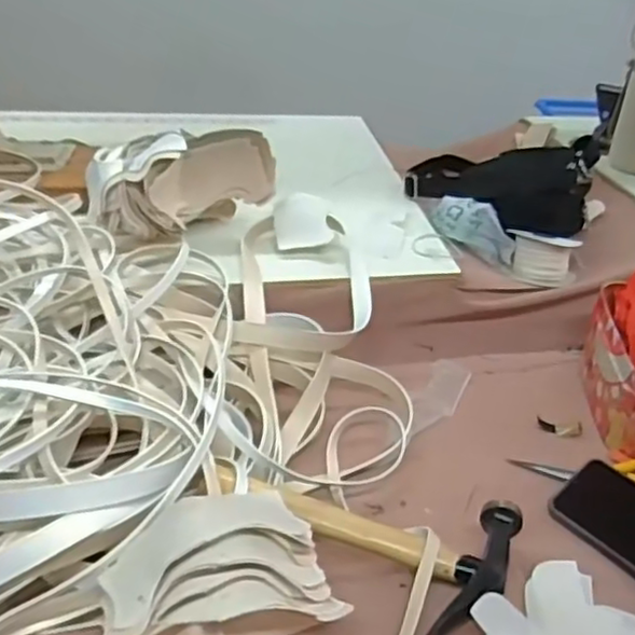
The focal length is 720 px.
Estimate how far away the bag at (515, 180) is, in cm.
94.7
